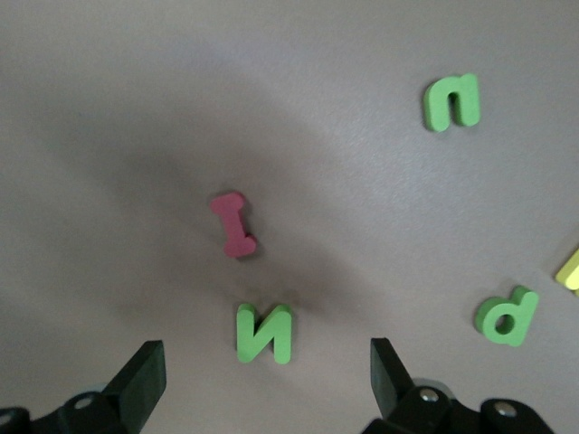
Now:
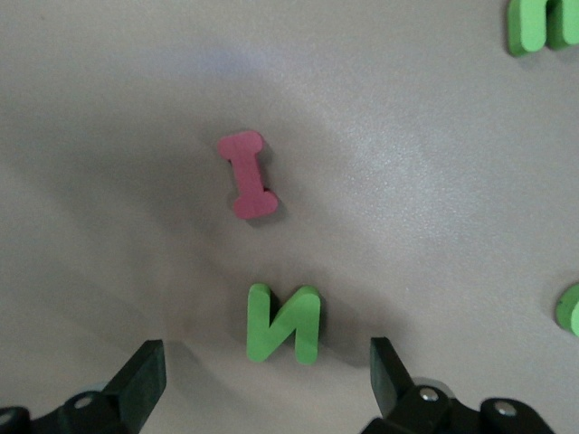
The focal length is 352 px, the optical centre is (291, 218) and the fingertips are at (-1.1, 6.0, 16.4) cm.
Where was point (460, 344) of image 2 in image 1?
[402, 346]
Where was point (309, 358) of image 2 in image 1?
[285, 358]
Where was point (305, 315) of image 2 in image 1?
[281, 326]
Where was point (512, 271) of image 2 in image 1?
[439, 291]
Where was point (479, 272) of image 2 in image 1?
[415, 292]
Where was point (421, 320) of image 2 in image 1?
[372, 328]
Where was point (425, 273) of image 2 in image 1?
[373, 293]
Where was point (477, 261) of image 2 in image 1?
[412, 284]
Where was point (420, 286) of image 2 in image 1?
[369, 302]
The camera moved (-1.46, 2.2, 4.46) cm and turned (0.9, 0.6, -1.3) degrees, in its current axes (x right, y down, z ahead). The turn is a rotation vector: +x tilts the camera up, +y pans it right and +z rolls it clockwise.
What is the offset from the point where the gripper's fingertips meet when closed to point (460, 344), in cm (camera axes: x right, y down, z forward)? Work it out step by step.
Match in image 1: (402, 346)
Lens distortion: small
Corrected for the turn = (402, 346) rotated by (-0.9, -0.6, 1.3) degrees = (396, 354)
Disparity in x = 396 − 460 = -64 px
Pixels from centre = 396 − 291 = 105 px
Depth = (focal length × move right − pixels from centre × move ahead) / disparity = (352 × (-1.46) − 105 × 4.46) / (-64) = (-513.92 − 468.3) / (-64) = -982.22 / (-64) = 15.3 cm
Right of the camera = (x − centre x) × depth / focal length = (460 − 291) × 15.3 / 352 = 7.3 cm
Down from the camera = (y − centre y) × depth / focal length = (344 − 218) × 15.3 / 352 = 5.5 cm
From the fingertips = (right, down, depth) − fingertips = (7.3, 5.5, 15.3) − (-1.1, 6.0, 16.4) = (8.4, -0.5, -1.1) cm
Is that point where the fingertips would close? no
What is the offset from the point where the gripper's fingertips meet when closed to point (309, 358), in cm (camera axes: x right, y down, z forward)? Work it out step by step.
Match in image 1: (285, 358)
Lens distortion: small
Corrected for the turn = (285, 358) rotated by (-0.9, -0.6, 1.3) degrees = (278, 364)
Disparity in x = 278 − 309 = -31 px
Pixels from centre = 278 − 291 = -13 px
Depth = (focal length × move right − pixels from centre × move ahead) / disparity = (352 × (-1.46) − (-13) × 4.46) / (-31) = (-513.92 − (-57.98)) / (-31) = -455.94 / (-31) = 14.7 cm
Right of the camera = (x − centre x) × depth / focal length = (309 − 291) × 14.7 / 352 = 0.8 cm
Down from the camera = (y − centre y) × depth / focal length = (358 − 218) × 14.7 / 352 = 5.8 cm
From the fingertips = (right, down, depth) − fingertips = (0.8, 5.8, 14.7) − (-1.1, 6.0, 16.4) = (1.9, -0.2, -1.7) cm
Is that point where the fingertips would close? yes
